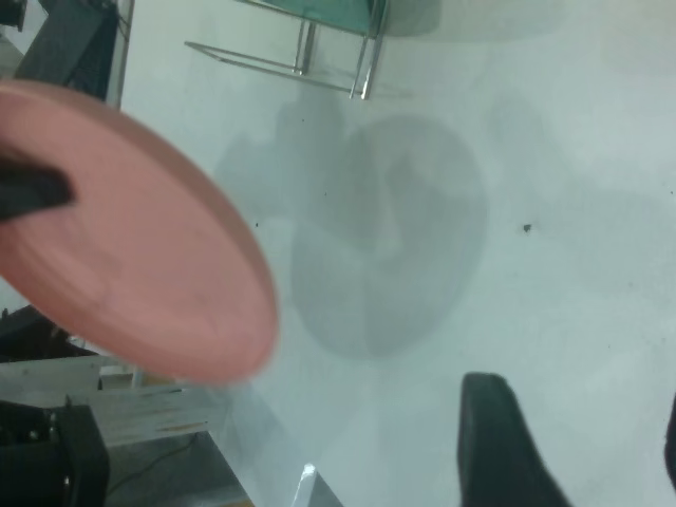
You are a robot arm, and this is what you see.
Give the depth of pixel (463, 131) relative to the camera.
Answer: The camera is 14.3 in from pixel (463, 131).
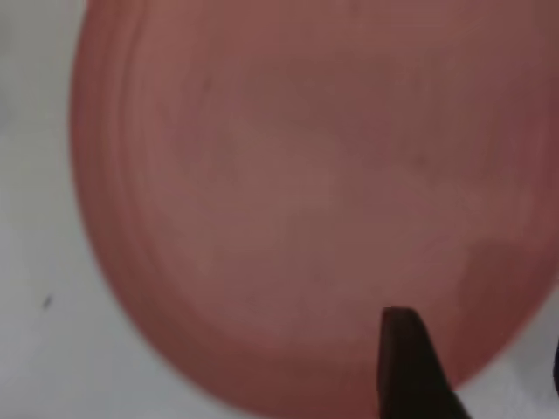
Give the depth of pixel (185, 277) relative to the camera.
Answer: The camera is 9.2 in from pixel (185, 277).
